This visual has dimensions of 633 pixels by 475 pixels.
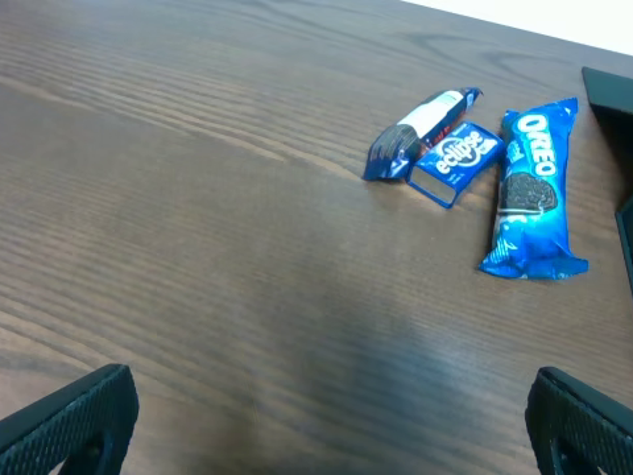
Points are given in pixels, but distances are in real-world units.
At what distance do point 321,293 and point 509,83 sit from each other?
325 mm

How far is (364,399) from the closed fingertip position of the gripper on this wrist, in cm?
12.8

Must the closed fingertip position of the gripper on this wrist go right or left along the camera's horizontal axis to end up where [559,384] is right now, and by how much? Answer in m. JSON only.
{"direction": "right", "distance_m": 0.046}

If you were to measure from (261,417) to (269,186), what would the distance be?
15.6cm

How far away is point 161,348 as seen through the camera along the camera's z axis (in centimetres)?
22.0

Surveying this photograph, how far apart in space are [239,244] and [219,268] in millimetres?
21

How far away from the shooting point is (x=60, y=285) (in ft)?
0.780

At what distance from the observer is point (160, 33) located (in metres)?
0.421

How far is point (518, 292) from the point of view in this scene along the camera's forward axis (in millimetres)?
263

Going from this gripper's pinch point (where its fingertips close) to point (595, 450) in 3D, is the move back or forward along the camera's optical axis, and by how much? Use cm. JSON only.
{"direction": "back", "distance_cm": 2.4}

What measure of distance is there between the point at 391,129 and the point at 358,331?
15.9cm

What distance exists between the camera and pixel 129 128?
326 millimetres

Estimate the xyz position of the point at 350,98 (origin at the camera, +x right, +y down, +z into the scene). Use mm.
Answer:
(30, -124, 381)

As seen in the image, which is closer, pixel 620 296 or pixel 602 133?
pixel 620 296

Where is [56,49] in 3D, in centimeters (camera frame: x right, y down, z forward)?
(-23.2, -16.8, 38.6)

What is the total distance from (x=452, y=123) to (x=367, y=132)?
7.0 centimetres

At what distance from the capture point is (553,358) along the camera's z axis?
0.236 meters

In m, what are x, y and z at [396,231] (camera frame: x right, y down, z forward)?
(0.053, -0.004, 0.285)

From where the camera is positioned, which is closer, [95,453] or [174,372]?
[95,453]

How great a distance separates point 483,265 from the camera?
264 mm

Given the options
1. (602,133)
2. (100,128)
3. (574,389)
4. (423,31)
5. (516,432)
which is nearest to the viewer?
(574,389)

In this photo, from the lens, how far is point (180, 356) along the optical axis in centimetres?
21.8

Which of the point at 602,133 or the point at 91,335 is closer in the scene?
the point at 91,335

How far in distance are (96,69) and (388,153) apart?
0.264 metres

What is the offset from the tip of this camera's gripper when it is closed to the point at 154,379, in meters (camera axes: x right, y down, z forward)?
(-0.080, 0.035, 0.115)

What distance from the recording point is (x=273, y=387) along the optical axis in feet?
0.696

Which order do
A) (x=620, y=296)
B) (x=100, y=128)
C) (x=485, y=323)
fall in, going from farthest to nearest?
1. (x=100, y=128)
2. (x=620, y=296)
3. (x=485, y=323)
